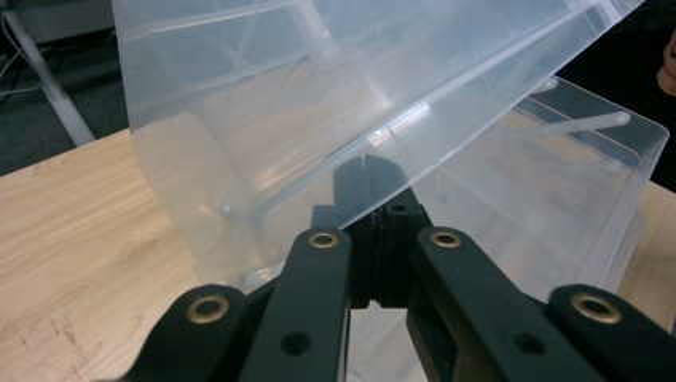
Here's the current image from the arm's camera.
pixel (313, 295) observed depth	61 mm.
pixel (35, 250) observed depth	324 mm.
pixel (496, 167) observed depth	443 mm.
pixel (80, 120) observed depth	1334 mm.
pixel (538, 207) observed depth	414 mm.
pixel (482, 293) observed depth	60 mm.
